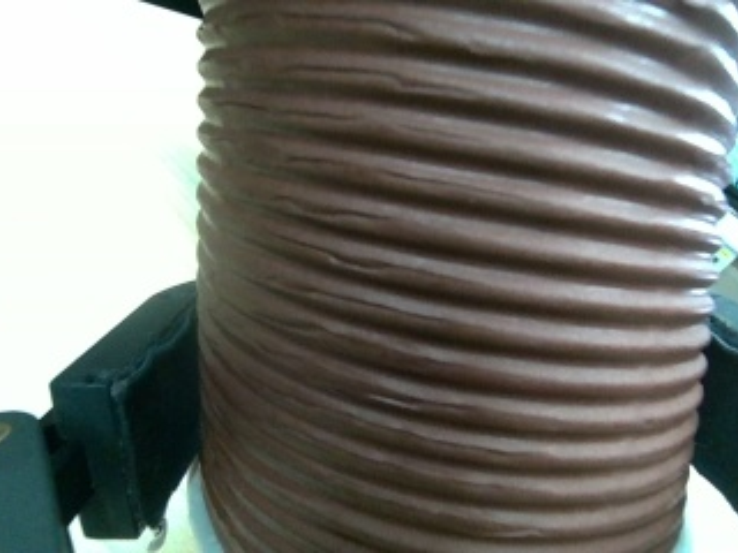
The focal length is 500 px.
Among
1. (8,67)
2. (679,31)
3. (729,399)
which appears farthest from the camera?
(8,67)

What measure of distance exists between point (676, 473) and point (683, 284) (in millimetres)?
25

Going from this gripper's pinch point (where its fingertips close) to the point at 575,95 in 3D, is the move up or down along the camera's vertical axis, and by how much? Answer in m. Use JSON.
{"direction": "up", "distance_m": 0.024}

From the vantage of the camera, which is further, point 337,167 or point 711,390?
point 711,390

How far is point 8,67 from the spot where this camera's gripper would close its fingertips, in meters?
0.27

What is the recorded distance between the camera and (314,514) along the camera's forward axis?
0.06 metres

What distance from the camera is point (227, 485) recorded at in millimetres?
66

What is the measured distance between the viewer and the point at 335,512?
55 millimetres

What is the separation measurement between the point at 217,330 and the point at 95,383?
16 millimetres

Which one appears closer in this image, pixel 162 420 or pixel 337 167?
pixel 337 167

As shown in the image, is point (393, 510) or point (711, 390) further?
point (711, 390)

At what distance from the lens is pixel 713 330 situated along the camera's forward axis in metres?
0.07

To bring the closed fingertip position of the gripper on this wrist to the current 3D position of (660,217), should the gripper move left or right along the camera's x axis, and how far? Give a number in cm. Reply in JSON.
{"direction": "right", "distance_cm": 1.8}

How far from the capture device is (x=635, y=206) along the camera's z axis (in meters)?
0.05

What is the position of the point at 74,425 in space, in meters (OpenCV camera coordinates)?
(-0.036, 0.019, 0.063)

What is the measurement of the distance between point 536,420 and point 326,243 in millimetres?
28

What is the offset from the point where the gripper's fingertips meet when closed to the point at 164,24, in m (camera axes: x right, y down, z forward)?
(-0.177, -0.210, 0.296)

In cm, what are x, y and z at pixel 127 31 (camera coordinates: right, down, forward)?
(-17.2, -17.6, 36.3)

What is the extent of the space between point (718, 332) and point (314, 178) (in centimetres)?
6.6

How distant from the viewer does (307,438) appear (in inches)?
2.16

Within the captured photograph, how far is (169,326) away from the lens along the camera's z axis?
77mm

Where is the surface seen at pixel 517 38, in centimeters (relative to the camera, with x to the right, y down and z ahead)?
(1.3, -2.2, 4.5)

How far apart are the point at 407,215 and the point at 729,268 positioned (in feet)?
5.55

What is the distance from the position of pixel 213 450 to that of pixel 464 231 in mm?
47

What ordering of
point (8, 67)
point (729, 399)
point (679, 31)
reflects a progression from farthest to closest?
point (8, 67) → point (729, 399) → point (679, 31)

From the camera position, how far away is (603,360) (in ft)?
0.17

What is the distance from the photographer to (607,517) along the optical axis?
0.183 ft
